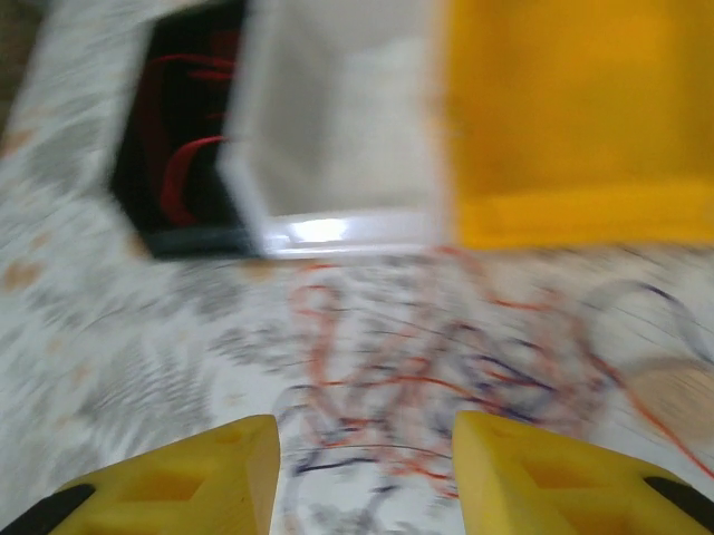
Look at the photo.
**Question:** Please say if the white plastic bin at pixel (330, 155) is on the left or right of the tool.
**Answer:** It's left for the white plastic bin at pixel (330, 155).

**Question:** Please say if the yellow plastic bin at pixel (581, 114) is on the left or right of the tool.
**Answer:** It's right for the yellow plastic bin at pixel (581, 114).

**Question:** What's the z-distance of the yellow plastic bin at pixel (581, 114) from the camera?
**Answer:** The depth is 23.5 cm.

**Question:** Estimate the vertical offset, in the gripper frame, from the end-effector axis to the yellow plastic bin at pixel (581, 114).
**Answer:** In the gripper frame, the vertical correction needed to align with the yellow plastic bin at pixel (581, 114) is 4.8 cm up.

